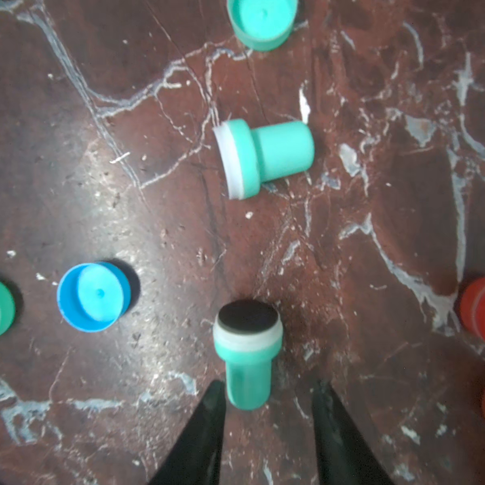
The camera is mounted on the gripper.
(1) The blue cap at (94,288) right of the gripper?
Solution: no
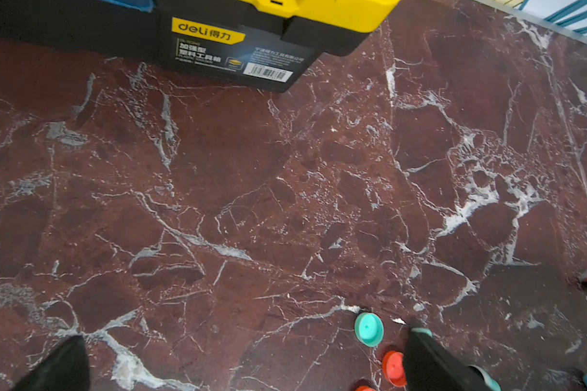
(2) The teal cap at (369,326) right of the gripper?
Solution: yes
